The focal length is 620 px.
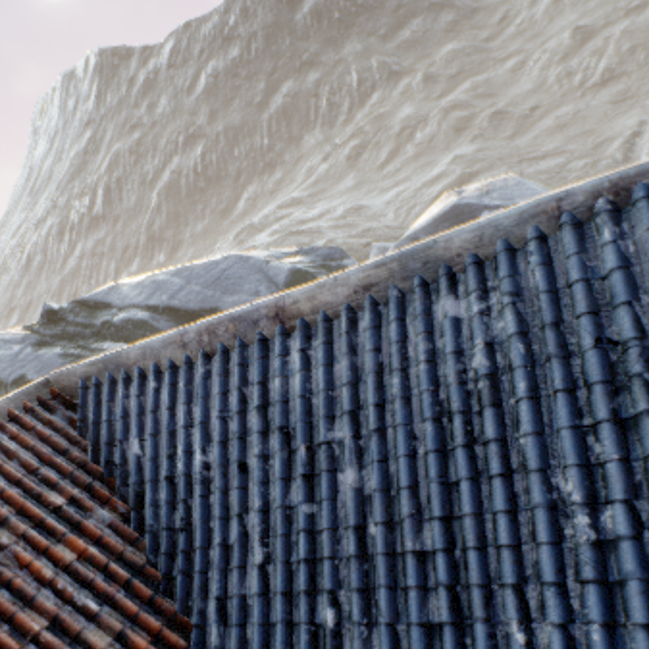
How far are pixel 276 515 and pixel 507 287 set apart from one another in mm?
2078

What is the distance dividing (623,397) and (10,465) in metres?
4.52

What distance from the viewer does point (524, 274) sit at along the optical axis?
3.96 metres

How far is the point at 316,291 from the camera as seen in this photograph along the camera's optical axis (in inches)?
182

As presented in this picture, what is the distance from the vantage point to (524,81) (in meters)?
67.0

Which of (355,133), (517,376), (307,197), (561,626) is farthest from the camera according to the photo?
(355,133)

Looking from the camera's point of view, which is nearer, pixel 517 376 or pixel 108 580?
pixel 517 376

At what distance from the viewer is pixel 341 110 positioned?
84364mm

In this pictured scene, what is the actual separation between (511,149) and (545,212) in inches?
2094

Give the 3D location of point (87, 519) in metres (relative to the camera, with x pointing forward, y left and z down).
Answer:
(4.69, 1.95, 1.59)

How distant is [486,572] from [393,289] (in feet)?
6.33

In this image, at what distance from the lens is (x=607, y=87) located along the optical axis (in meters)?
57.4

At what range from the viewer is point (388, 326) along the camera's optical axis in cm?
432

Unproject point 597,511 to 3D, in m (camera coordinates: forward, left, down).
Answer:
(3.26, -1.39, 0.98)

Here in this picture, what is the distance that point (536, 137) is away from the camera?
54468 mm

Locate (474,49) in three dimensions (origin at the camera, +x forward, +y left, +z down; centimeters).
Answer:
(8029, -1651, -3080)

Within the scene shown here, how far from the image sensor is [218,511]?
438 cm

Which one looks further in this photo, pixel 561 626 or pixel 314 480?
pixel 314 480

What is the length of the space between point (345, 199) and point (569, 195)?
2309 inches

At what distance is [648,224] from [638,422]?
3.54 feet

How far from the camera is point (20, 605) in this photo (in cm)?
382

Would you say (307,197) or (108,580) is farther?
(307,197)

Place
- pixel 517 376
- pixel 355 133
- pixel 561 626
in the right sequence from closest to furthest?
pixel 561 626 < pixel 517 376 < pixel 355 133
